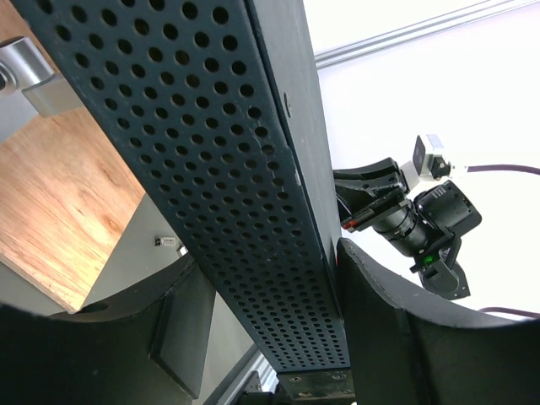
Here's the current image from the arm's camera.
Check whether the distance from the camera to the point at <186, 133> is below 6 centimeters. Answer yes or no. no
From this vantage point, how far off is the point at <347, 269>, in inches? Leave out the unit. 4.8
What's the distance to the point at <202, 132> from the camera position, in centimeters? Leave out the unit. 7.7
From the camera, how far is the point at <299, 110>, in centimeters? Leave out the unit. 9.7
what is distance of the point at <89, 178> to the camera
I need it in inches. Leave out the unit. 16.0
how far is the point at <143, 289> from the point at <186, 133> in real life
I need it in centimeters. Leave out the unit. 4.4
